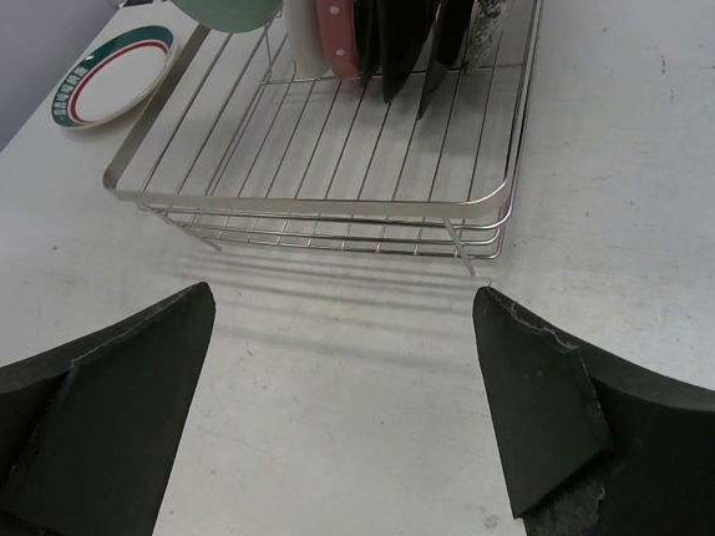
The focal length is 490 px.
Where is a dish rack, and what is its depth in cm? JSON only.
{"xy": [242, 152], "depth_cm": 51.4}
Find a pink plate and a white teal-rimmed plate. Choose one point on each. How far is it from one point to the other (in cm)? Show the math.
Pink plate: pixel (335, 15), depth: about 38.1 cm
White teal-rimmed plate: pixel (122, 71), depth: about 70.3 cm
Offset in the image plane: about 33.6 cm
Depth offset = 70.3 - 38.1 = 32.2 cm
Total distance = sqrt(offset in the image plane^2 + depth offset^2) = sqrt(33.6^2 + 32.2^2) = 46.5 cm
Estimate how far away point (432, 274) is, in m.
0.365
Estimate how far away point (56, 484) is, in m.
0.074
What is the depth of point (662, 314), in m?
0.298
